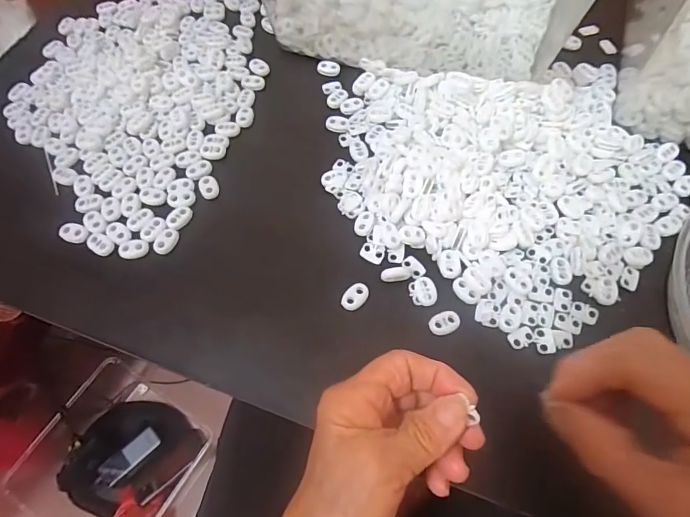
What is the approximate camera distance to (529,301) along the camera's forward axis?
312 mm

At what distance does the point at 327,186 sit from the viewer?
358mm

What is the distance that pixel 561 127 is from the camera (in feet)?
1.205

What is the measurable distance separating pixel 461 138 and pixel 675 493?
26.6 cm

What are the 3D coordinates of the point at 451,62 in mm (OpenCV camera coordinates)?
(105, -193, 417)

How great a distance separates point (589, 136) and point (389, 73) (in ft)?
0.610

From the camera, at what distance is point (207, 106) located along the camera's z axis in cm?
39.3

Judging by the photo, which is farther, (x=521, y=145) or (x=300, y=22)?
(x=300, y=22)

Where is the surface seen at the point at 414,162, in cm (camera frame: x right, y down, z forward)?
(5.6, -7.8, 34.3)

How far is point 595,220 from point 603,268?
0.132 ft

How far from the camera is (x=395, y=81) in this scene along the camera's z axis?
393 mm

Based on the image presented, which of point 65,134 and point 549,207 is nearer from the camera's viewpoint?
point 549,207

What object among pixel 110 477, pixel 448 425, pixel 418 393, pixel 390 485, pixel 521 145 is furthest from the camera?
pixel 110 477

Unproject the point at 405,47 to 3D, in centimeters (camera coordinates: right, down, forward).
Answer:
(6.0, -20.7, 41.6)

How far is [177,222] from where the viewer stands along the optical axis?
0.345 metres

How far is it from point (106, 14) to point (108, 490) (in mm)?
906

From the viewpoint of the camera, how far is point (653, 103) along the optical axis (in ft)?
1.137

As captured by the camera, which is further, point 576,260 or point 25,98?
point 25,98

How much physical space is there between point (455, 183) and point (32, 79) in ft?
1.367

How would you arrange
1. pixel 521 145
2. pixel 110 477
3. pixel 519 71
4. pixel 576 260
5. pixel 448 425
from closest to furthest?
1. pixel 448 425
2. pixel 576 260
3. pixel 521 145
4. pixel 519 71
5. pixel 110 477

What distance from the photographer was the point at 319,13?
406mm

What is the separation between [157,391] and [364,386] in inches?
35.09

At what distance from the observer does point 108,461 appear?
90.5cm
